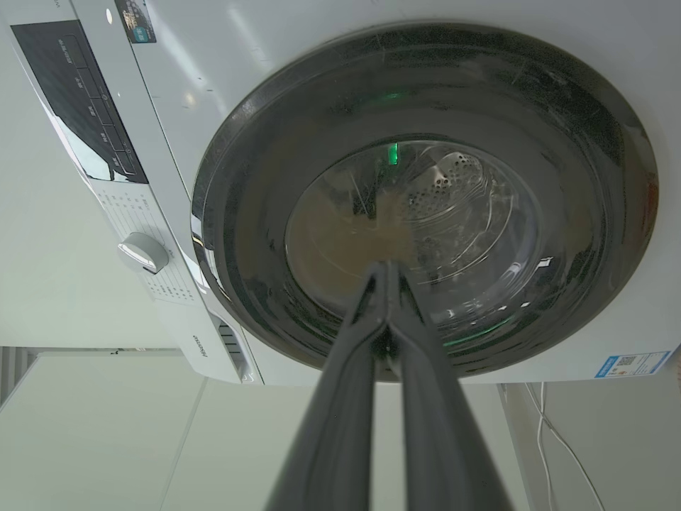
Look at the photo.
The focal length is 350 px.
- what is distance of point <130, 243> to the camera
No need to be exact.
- 47 centimetres
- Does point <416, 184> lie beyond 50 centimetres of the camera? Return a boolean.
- False
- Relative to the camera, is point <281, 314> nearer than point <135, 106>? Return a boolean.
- False
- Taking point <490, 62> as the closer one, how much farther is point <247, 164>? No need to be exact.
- 8 centimetres
